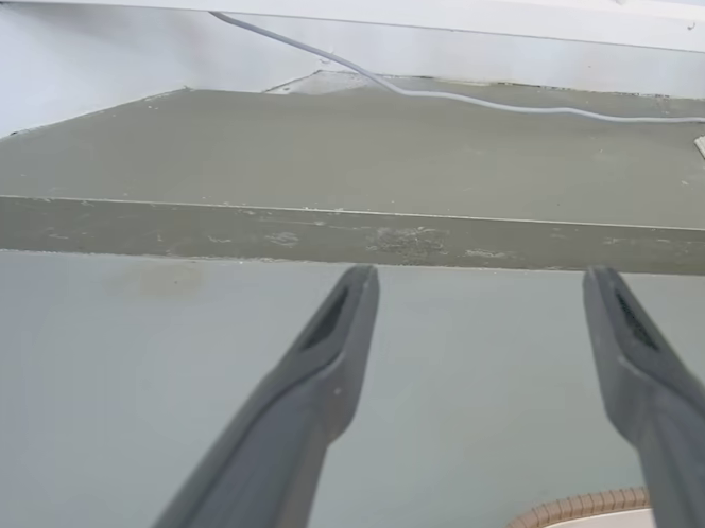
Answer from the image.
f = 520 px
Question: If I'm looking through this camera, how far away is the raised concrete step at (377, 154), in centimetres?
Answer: 64.1 centimetres or so.

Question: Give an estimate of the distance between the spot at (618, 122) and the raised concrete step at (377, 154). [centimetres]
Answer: roughly 35.6 centimetres

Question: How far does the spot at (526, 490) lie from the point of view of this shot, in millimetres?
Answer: 415 millimetres.

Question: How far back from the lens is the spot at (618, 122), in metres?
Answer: About 0.685 metres.

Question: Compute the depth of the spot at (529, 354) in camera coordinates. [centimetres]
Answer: I'd estimate 50.7 centimetres.

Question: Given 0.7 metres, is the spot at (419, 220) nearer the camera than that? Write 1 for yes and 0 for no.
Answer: 1

